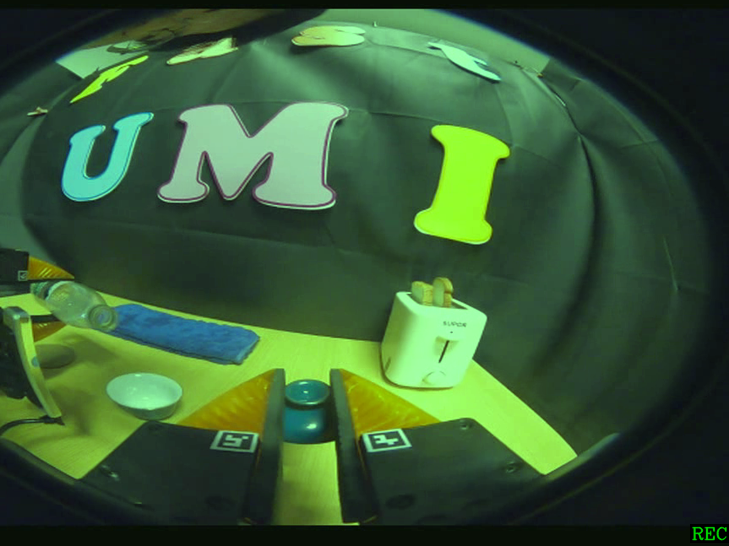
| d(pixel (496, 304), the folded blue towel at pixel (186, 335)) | 66 centimetres. |
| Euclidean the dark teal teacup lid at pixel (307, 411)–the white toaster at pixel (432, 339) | 26 centimetres. |
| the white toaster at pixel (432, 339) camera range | 33 centimetres. |
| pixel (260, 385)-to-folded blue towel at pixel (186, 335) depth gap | 25 centimetres. |
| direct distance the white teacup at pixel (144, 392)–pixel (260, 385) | 22 centimetres. |
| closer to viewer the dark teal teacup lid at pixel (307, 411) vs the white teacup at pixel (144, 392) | The dark teal teacup lid. |
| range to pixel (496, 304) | 55 centimetres. |
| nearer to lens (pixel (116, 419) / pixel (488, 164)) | Pixel (116, 419). |
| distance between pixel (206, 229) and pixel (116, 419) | 44 centimetres. |
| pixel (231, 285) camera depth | 48 centimetres. |
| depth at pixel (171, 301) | 47 centimetres. |
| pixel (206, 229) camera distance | 44 centimetres. |
